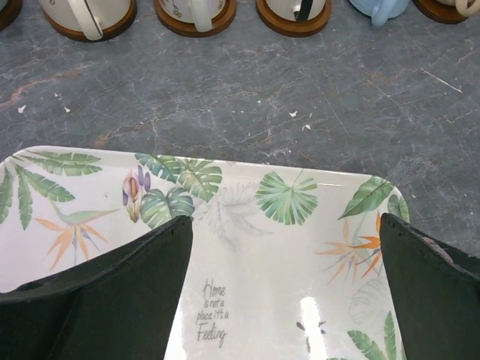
**Question:** how far from the pale mauve mug at pixel (87,16) are the gripper tips right now
A rough figure will do.
**Answer:** ~32 centimeters.

